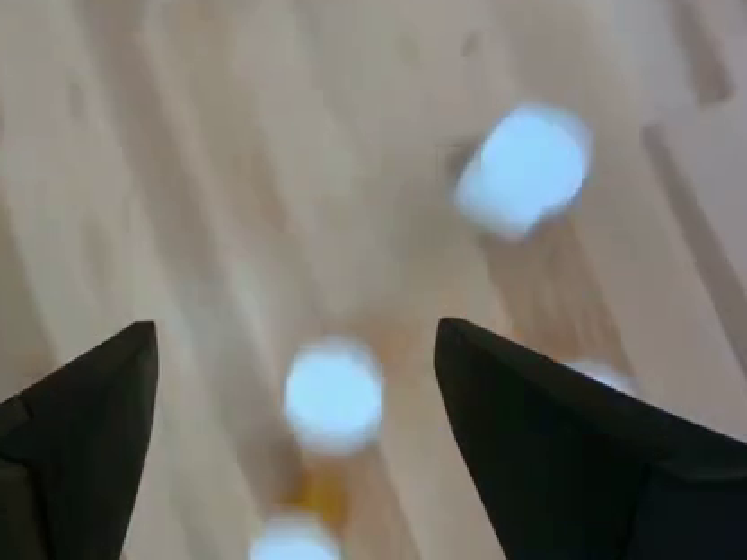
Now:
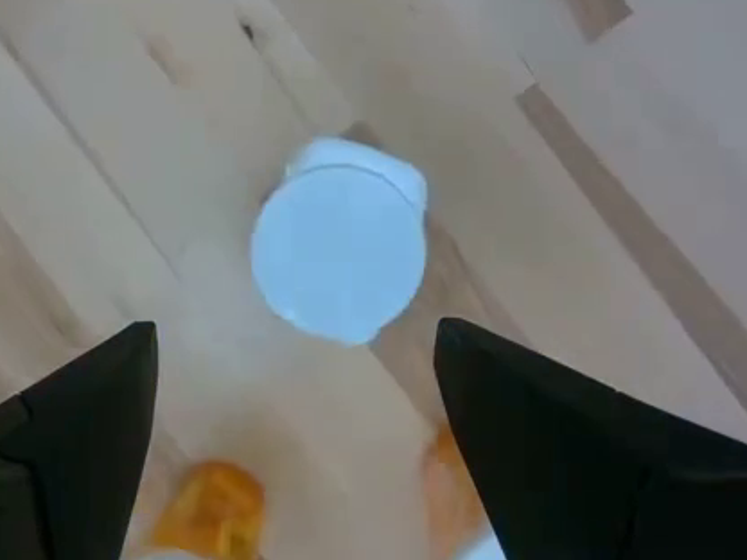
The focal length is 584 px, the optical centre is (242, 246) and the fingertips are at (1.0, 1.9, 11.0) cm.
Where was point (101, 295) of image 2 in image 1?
[308, 196]
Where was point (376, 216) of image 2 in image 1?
[549, 152]
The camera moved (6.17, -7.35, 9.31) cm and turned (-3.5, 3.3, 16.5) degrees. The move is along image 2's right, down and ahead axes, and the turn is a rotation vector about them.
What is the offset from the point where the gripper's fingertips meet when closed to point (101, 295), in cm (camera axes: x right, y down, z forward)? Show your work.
In image 1: (308, 196)
Lens distortion: small
With the camera's turn undone = (308, 196) rotated by (3.5, -3.3, -16.5) degrees = (253, 149)
Shift in x = 253 - 101 = 152 px
Pixels from centre = 253 - 242 = 11 px
Depth = (focal length * move right - pixels from centre * move ahead) / shift = (584 * 6.17 - 11 * 9.31) / 152 = (3603.28 - 102.41) / 152 = 3500.87 / 152 = 23.0 cm
Right of the camera = (x - centre x) * depth / focal length = (101 - 242) * 23.0 / 584 = -5.6 cm
Down from the camera = (y - centre y) * depth / focal length = (295 - 246) * 23.0 / 584 = 1.9 cm
From the fingertips = (right, down, depth) - fingertips = (-5.6, 1.9, 23.0) - (1.0, 1.9, 11.0) = (-6.6, 0.0, 12.0) cm
Between the fingers? no
